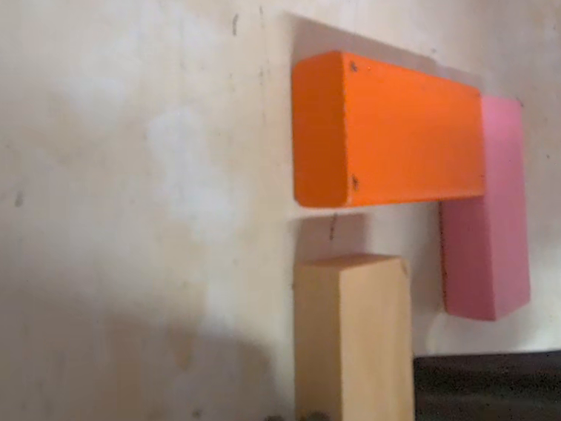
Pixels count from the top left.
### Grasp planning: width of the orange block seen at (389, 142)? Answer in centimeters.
2.8 cm

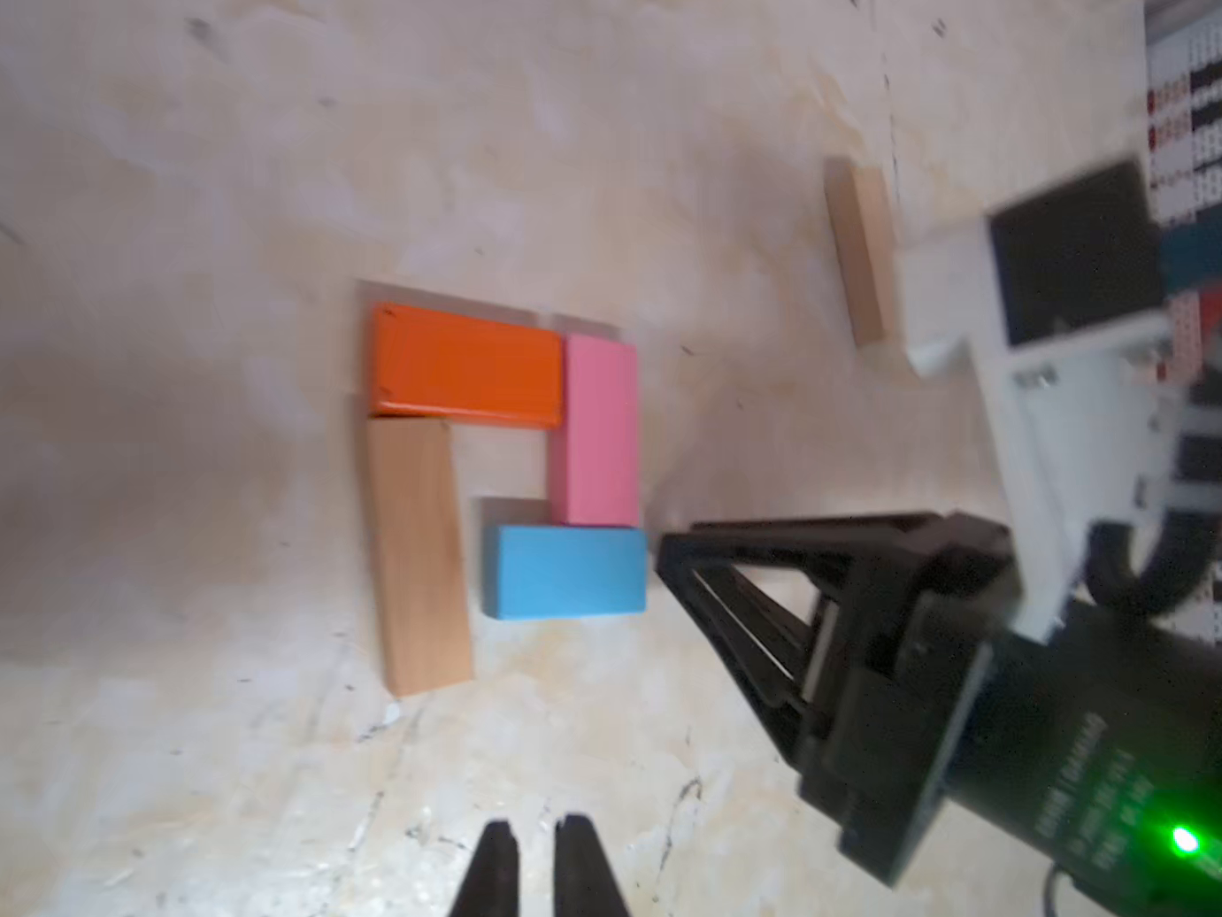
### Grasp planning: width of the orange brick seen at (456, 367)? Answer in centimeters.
2.9 cm

